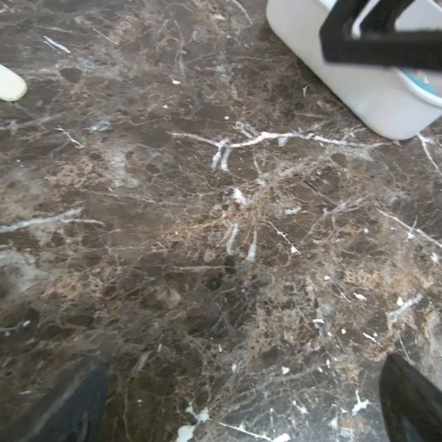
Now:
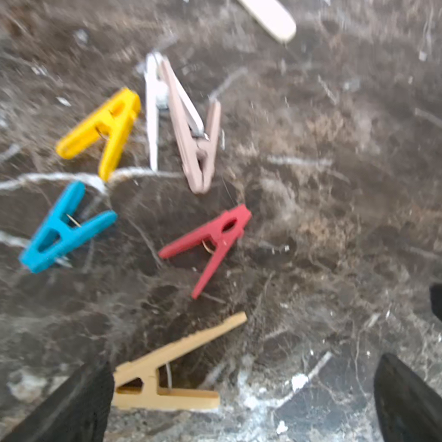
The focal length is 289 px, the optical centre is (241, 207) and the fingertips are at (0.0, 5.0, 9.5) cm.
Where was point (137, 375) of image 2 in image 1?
out of view
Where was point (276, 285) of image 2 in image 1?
[13, 372]
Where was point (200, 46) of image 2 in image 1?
out of view
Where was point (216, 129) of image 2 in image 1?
out of view
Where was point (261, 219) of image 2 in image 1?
out of view
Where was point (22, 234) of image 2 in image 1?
out of view
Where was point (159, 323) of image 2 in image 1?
out of view
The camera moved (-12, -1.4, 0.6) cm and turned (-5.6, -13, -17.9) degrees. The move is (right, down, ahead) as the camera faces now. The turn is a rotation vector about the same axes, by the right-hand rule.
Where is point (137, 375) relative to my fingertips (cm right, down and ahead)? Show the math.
Match in image 1: out of view, so can't triangulate
Depth by eye ≈ 13.8 cm
Right of the camera ≈ -5.0 cm
Down from the camera ≈ 7.5 cm
From the fingertips = (right, down, depth) − fingertips = (-5.0, 7.5, 13.8) − (0.0, 5.0, 9.5) = (-5.0, 2.5, 4.3) cm
Between the fingers? no
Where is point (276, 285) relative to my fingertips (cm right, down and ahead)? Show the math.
Match in image 1: (13, 372)
Lens distortion: small
With the camera's turn undone = (13, 372) rotated by (5.6, 13, 17.9) degrees = (82, 263)
Parallax in x = 82 − 276 = -194 px
Pixels from centre = 82 − 241 = -159 px
Depth = (focal length × move right − pixels from centre × move ahead) / parallax = (289 × (-12) − (-159) × 0.6) / (-194) = (-3468 − (-95.4)) / (-194) = -3372.6 / (-194) = 17.4 cm
Right of the camera ≈ 2.1 cm
Down from the camera ≈ 4.3 cm
From the fingertips = (right, down, depth) − fingertips = (2.1, 4.3, 17.4) − (0.0, 5.0, 9.5) = (2.1, -0.7, 7.9) cm
Between the fingers? no
